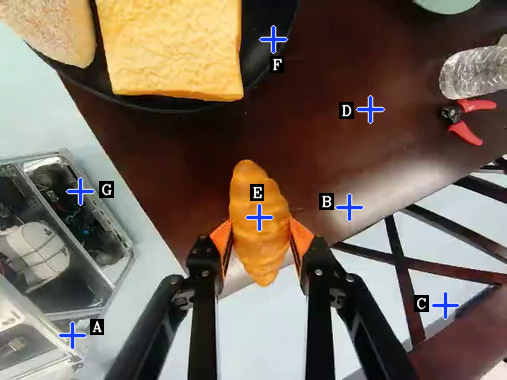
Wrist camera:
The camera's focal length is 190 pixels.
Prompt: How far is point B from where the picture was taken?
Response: 28.3 cm

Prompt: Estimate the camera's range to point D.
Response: 24.6 cm

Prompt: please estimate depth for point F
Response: 18.4 cm

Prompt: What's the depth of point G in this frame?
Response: 77.4 cm

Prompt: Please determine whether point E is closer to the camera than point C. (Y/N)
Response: Y

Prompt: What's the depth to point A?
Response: 47.6 cm

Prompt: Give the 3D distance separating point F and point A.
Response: 78.1 cm

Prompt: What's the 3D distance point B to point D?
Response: 13.5 cm

